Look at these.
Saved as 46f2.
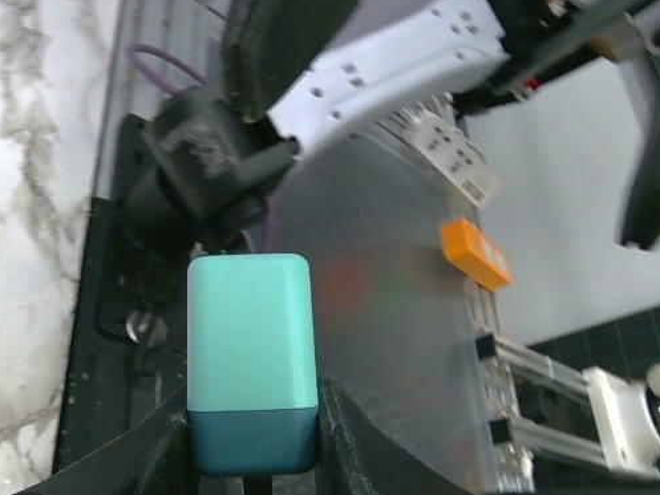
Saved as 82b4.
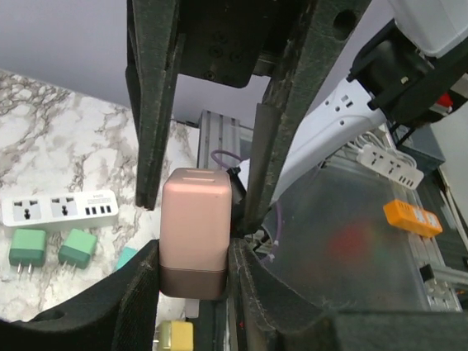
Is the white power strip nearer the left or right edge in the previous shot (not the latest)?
right
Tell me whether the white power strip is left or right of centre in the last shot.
left
